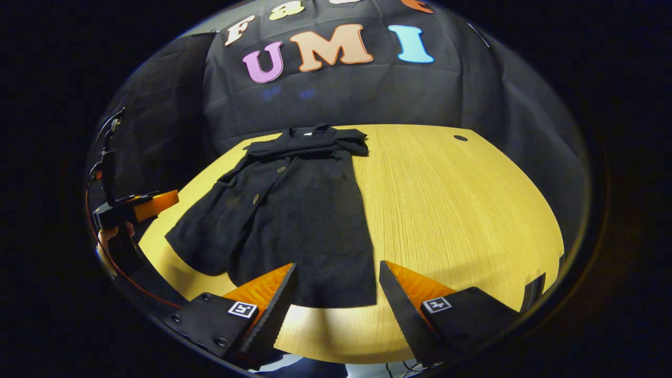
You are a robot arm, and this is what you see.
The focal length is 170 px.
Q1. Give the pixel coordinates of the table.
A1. (462,210)

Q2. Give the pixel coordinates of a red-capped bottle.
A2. No red-capped bottle in this image

